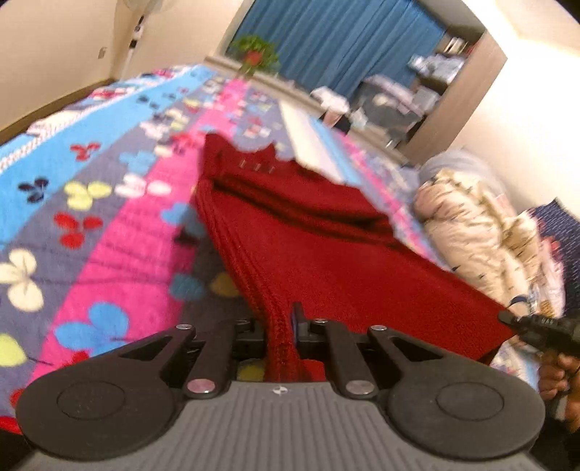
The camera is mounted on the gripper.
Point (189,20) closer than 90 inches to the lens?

Yes.

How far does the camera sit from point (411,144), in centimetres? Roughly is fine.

About 220 centimetres.

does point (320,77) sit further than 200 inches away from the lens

No.

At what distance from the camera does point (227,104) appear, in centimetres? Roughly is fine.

About 89 centimetres.

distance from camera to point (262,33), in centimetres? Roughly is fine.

About 199 centimetres.

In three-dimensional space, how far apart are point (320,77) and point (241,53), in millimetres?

About 889 millimetres.

